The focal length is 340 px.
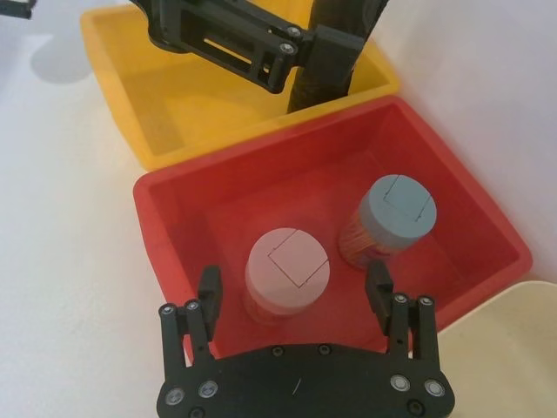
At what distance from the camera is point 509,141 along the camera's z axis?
259mm

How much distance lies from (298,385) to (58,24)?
1.467 ft

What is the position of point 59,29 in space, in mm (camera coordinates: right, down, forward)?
(-241, -196, 370)

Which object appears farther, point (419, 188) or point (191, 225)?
point (191, 225)

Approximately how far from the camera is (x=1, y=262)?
26.6 centimetres

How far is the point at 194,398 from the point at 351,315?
20.0cm

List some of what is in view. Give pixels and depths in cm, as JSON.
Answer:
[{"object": "pink-lidded jar", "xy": [287, 266], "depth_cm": 20.2}]

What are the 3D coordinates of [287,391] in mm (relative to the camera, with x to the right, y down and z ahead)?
(2, 54, 100)

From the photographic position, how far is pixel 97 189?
29.8 centimetres

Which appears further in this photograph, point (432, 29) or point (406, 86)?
point (406, 86)

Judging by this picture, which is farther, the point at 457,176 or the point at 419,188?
the point at 457,176

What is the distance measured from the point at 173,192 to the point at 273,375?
0.573 feet

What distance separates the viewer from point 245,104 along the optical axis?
0.362 m

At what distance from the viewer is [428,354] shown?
0.125 metres

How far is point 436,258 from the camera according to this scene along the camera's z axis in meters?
0.307

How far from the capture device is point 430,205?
0.772 feet

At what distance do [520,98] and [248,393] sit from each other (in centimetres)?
26.6

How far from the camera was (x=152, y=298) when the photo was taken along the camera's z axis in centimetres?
26.6
